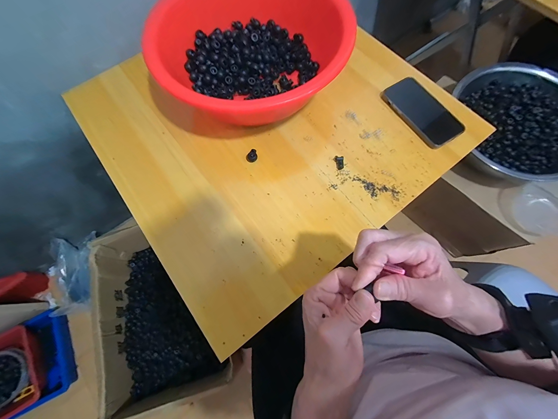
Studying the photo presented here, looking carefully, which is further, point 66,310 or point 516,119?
point 66,310

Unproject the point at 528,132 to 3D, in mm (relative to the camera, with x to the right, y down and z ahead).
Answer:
(616, -190, 591)

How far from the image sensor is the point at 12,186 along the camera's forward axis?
1.831ft

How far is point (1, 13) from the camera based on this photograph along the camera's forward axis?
1.231 ft

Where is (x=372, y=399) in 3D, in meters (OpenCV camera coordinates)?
(0.100, 0.202, 0.255)

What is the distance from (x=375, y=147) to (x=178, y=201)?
1.166ft

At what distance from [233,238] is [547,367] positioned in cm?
38.8

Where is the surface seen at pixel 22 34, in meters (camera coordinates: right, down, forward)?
(-0.430, -0.293, 0.401)

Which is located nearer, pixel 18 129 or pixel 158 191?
pixel 158 191

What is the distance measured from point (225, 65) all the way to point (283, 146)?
198 mm

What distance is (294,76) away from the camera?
18.76 inches

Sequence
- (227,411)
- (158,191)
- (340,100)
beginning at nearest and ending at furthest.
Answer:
(158,191), (340,100), (227,411)

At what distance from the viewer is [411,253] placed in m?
0.205

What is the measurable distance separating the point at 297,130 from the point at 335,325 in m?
0.340

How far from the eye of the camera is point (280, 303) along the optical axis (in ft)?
1.140

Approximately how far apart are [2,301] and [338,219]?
3.459 ft

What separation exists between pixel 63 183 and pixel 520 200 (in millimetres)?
1191

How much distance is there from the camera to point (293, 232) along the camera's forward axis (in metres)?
0.381

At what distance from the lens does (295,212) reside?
15.44 inches

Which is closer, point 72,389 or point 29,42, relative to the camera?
point 29,42

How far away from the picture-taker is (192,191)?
1.348ft

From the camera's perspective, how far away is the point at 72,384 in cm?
72.6

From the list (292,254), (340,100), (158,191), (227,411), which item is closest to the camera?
(292,254)
